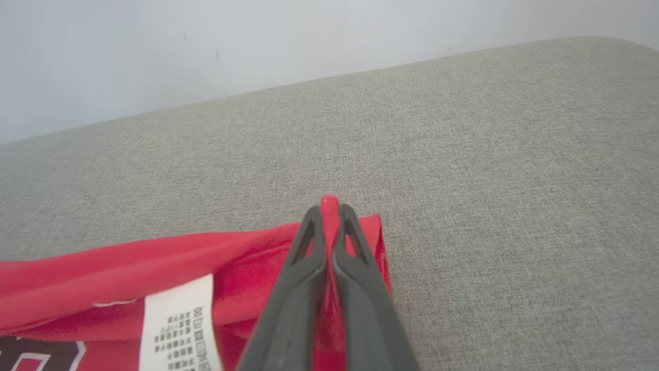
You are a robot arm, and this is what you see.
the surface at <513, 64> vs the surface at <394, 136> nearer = The surface at <394, 136>
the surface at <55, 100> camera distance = 542mm
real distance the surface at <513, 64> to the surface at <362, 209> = 220mm
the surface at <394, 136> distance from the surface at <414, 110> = 38mm
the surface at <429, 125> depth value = 236mm
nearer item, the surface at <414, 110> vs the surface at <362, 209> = The surface at <362, 209>
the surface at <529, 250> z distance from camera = 149mm
